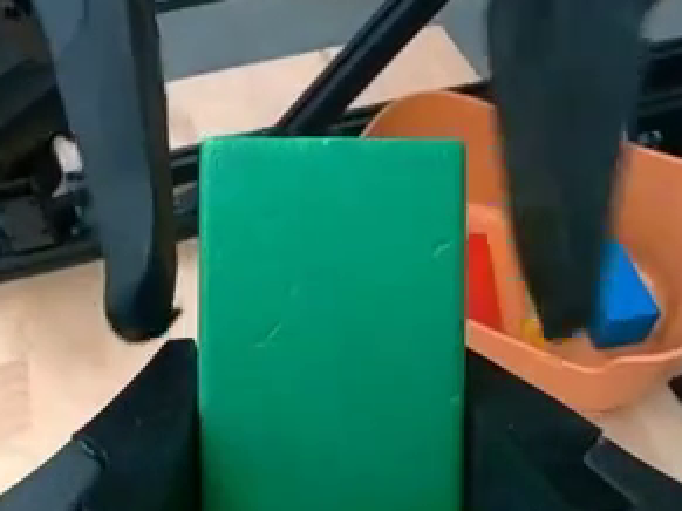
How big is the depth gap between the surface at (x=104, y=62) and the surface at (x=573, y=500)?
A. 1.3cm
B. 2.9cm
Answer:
B
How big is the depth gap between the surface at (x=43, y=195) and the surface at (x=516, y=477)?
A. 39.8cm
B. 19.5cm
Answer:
A
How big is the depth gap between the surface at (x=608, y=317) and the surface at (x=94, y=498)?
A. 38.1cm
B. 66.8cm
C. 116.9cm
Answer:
A
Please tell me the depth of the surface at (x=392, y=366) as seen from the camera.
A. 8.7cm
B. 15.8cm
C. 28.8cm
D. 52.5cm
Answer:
A
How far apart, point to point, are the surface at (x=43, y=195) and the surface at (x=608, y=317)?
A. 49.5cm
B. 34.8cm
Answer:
B
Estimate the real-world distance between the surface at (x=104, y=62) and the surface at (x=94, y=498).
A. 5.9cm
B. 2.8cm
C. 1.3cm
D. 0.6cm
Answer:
A
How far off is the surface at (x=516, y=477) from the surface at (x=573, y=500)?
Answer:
0.8cm
